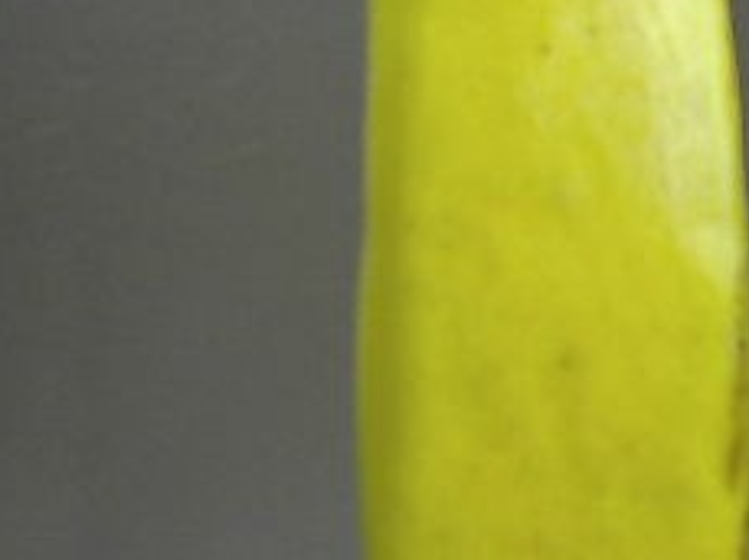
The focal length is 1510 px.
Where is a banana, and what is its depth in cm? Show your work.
Location: (560, 410)
Endpoints: (367, 194), (744, 194)
Size in pixels = 744 - 367 = 377 px
Physical size ≈ 3.1 cm
Distance from the camera = focal length × physical size / size in pixels = 1510 × 3.1 / 377 = 12.4 cm
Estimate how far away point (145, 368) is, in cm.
52.7
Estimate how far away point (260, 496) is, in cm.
49.7
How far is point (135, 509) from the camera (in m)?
0.525
